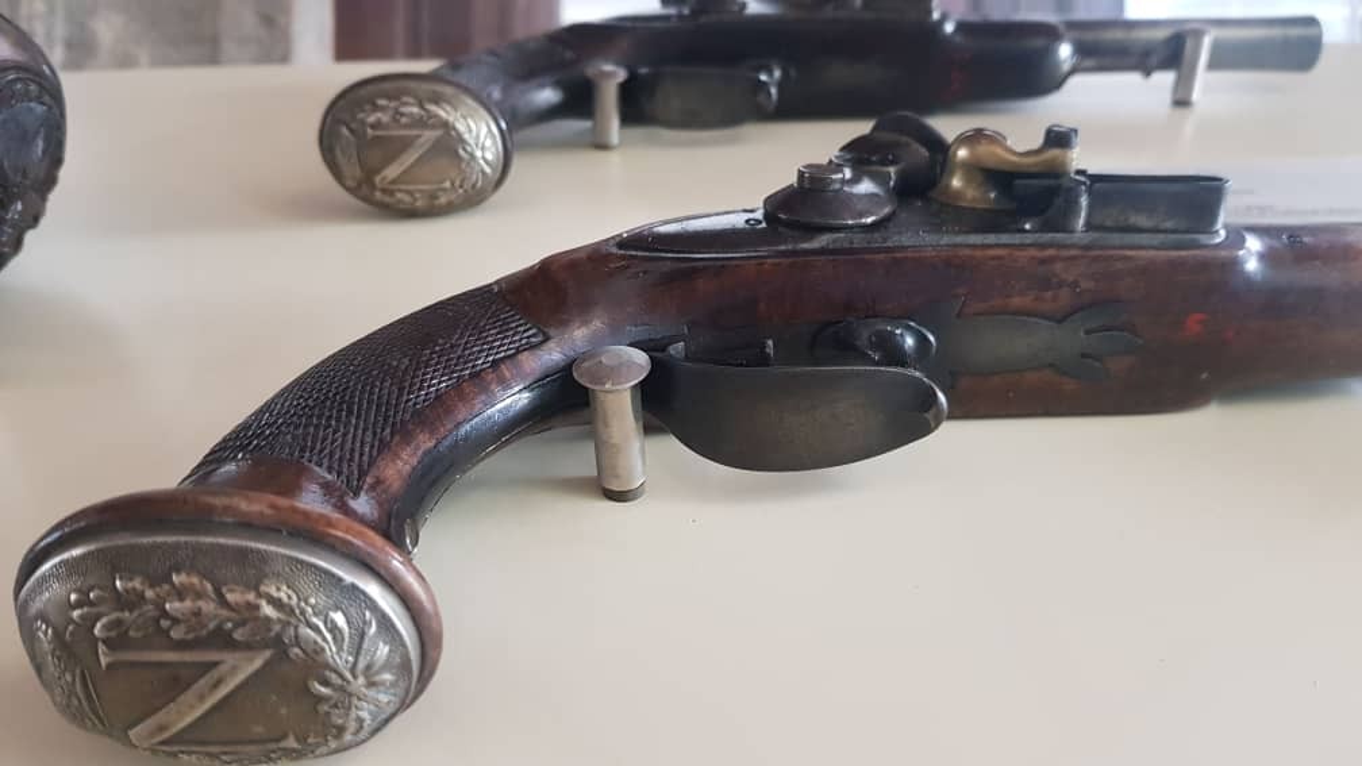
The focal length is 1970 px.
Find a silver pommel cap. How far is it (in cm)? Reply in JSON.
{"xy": [219, 642], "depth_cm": 22.5}
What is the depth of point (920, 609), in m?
0.263
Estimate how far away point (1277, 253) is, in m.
0.299
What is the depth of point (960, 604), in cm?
26.4
